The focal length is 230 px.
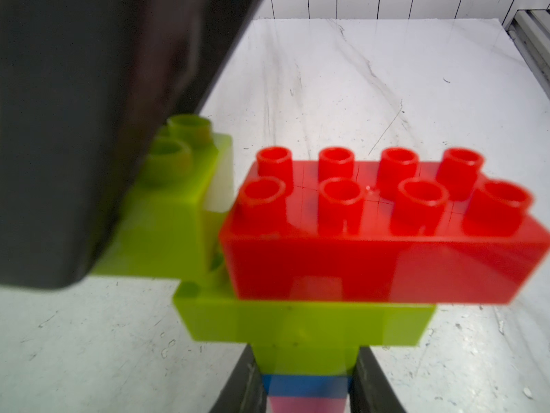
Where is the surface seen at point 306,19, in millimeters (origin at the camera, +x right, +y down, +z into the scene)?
(59, -310, 408)

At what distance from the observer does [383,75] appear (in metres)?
0.262

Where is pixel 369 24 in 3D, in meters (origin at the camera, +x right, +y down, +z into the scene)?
(0.157, -0.282, 0.366)

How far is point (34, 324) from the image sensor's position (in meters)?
0.149

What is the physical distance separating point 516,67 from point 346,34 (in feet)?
0.742

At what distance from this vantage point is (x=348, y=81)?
10.34 inches

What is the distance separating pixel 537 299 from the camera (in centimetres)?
10.5

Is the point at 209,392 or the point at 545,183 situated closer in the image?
the point at 209,392

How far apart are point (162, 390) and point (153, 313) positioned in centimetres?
3.7

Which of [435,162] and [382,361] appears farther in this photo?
[382,361]

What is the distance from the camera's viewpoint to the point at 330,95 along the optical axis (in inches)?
9.83

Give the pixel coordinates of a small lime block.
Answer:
(178, 200)

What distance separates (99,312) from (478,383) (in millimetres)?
197

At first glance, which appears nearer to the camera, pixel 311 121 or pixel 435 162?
pixel 435 162

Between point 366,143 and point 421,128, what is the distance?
5.5cm

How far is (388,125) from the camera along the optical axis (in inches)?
8.14

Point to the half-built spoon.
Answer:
[303, 322]

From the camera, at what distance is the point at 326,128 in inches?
8.52

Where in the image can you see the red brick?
(385, 257)

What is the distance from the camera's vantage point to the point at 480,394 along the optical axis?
9.0 cm
